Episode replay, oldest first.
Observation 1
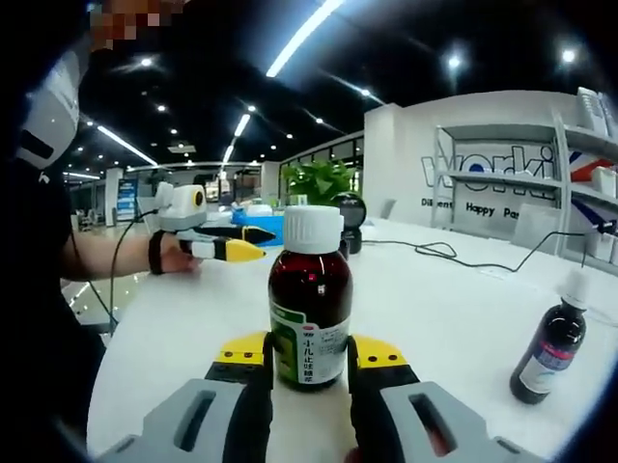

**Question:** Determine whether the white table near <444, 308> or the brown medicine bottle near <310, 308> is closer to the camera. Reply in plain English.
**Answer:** It's the brown medicine bottle.

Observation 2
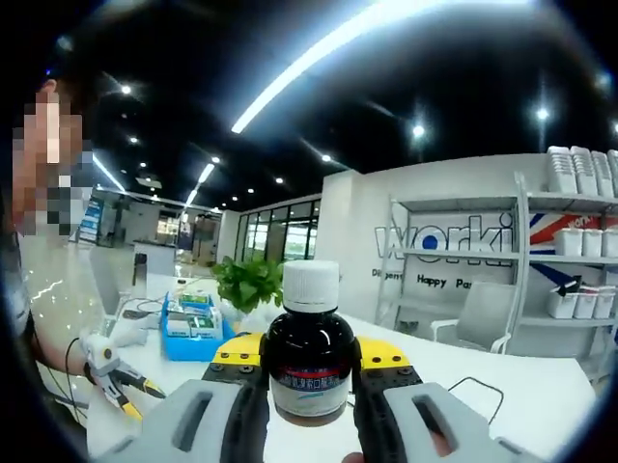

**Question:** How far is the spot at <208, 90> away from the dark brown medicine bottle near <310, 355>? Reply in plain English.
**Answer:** Around 286.5 cm.

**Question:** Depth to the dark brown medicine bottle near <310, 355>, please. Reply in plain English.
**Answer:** It's 7.9 cm away.

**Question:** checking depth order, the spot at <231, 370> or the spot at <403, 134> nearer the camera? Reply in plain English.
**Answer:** The spot at <231, 370> is in front.

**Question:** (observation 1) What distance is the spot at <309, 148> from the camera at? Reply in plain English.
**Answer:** Around 596.4 cm.

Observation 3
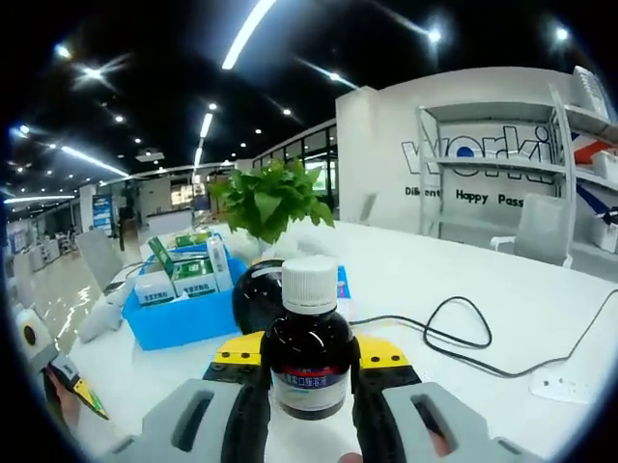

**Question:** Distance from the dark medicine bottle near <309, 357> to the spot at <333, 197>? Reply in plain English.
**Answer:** roughly 442.9 cm

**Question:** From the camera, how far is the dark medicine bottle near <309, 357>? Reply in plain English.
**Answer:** Roughly 8.0 cm from the viewpoint.

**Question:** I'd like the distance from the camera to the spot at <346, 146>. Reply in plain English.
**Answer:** Around 296.1 cm.

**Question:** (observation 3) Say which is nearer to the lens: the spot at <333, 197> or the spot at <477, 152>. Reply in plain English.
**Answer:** Pretty sure it's the spot at <477, 152>.

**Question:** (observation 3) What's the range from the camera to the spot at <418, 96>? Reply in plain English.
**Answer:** That's 196.2 cm.

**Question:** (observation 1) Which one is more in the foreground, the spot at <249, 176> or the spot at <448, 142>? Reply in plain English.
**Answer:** Should be the spot at <448, 142>.

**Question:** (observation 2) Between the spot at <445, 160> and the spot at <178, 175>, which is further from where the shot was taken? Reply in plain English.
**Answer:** The spot at <178, 175> sits farther back.

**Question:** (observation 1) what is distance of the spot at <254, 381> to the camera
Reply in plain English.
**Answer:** 6.2 cm.

